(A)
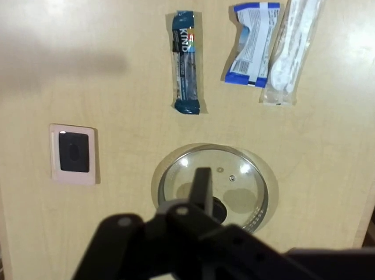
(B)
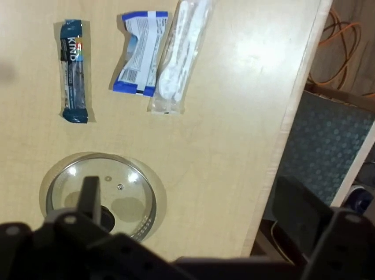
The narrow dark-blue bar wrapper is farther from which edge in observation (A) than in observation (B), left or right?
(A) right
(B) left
(B) left
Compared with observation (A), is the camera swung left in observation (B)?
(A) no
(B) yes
(A) no
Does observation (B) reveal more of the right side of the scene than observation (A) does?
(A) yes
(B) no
(A) yes
